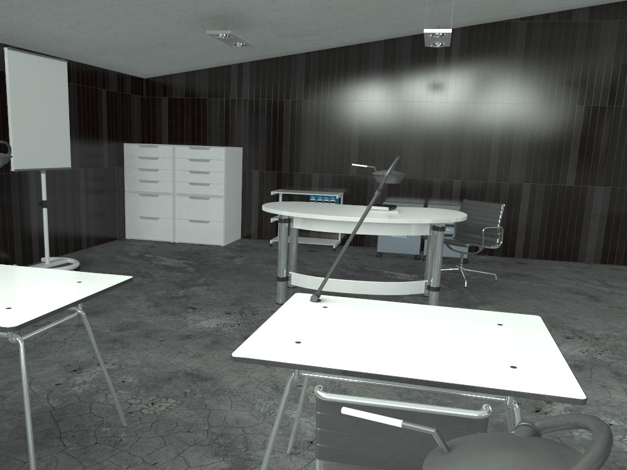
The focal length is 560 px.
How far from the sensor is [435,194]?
21.6ft

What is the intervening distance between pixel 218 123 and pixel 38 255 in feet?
8.84

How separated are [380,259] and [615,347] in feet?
9.43

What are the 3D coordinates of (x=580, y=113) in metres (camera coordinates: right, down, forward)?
(2.93, -1.34, 6.13)

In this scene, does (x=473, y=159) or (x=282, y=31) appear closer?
(x=282, y=31)

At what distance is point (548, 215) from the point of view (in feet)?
20.9

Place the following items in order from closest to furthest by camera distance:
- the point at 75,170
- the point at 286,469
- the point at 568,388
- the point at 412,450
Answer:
the point at 412,450
the point at 568,388
the point at 286,469
the point at 75,170

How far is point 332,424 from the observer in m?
1.30

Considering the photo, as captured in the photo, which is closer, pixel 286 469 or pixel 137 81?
pixel 286 469

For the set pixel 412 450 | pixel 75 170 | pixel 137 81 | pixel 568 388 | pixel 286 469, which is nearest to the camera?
pixel 412 450

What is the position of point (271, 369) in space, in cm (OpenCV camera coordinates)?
(-23, 74, 308)

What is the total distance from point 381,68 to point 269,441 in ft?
18.2

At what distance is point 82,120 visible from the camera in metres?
5.94

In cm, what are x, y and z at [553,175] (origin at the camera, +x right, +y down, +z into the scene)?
(270, -67, 628)

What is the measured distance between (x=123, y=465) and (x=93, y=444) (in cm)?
21

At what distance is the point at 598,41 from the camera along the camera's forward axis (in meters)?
6.00

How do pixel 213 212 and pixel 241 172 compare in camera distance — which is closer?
pixel 213 212

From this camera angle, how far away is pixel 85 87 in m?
5.96

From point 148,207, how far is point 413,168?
3.20m

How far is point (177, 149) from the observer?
21.5 feet

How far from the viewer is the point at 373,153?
667cm

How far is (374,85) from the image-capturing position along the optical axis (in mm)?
6558

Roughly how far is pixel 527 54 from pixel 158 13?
157 inches
